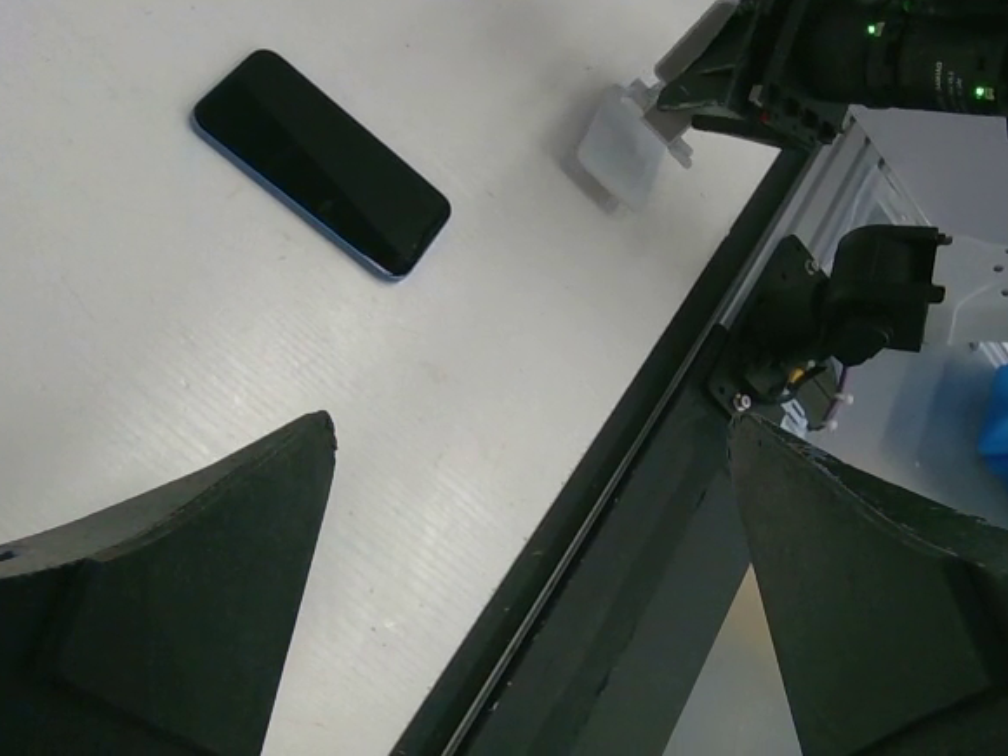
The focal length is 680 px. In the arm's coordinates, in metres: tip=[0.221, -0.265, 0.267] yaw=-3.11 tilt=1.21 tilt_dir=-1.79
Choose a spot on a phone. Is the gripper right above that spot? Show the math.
Phone: pixel (265, 117)
Spot straight below the gripper: (269, 484)
Error right in the image ≈ -0.025 m
Error up in the image ≈ 0.203 m
Image right, in the arm's axes = (cos(yaw), sin(yaw)) = (cos(-3.11), sin(-3.11)) = (-1.000, -0.032)
Image up, in the arm's axes = (-sin(yaw), cos(yaw)) = (0.032, -1.000)
Move = error right · image right + error up · image up = -0.025 · (-1.000, -0.032) + 0.203 · (0.032, -1.000) = (0.031, -0.202) m
New position = tip + move = (0.221, -0.265) + (0.031, -0.202) = (0.252, -0.467) m
Distance to move = √(0.031² + (-0.202)²) = 0.204 m
Lined up (within 0.02 m)? 0.204 ≥ 0.02, so no
